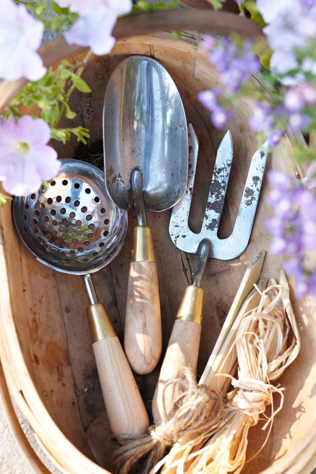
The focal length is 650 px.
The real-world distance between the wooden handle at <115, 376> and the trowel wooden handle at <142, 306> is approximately 64 millimeters.
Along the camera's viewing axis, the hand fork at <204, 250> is 603 millimeters out.
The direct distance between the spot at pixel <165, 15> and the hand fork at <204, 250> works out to 237 millimeters.
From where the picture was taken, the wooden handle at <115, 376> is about 549 millimeters away.
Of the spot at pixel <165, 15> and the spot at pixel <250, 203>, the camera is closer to the spot at pixel <165, 15>.
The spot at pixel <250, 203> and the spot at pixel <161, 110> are 122 millimeters apart.
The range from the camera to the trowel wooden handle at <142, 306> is 561 millimeters.
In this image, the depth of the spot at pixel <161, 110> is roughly 612 millimeters.
